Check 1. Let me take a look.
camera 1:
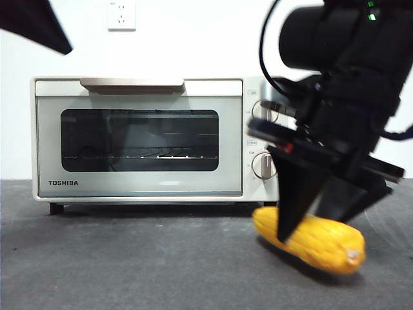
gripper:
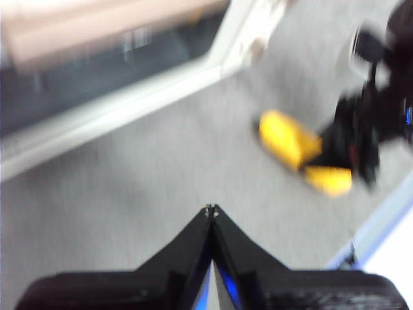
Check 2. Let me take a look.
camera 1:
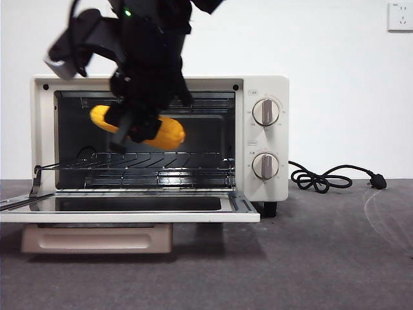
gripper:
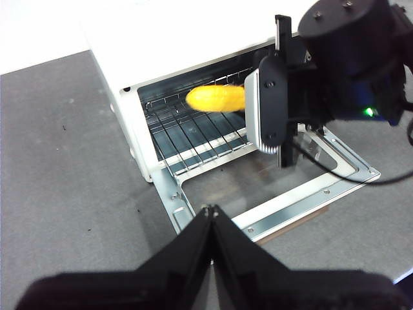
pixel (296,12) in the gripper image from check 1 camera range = 51.7 cm
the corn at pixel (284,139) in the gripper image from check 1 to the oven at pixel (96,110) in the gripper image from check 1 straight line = 22.4 cm
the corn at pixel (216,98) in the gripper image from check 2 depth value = 33.0 cm
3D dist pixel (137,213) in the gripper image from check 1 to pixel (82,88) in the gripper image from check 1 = 13.6 cm
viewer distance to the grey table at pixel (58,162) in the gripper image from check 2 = 51.2 cm
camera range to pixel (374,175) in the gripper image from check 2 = 39.9 cm
